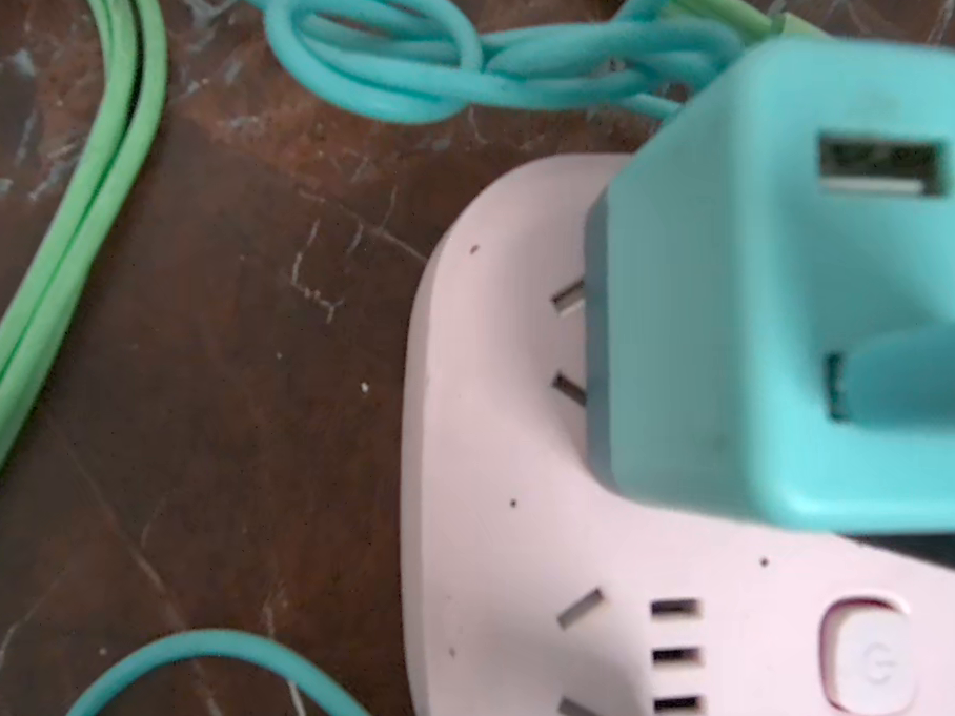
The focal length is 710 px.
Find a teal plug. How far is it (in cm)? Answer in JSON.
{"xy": [801, 226], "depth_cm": 5.9}
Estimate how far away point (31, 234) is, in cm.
11.7
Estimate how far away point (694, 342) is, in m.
0.067
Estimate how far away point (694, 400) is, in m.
0.067
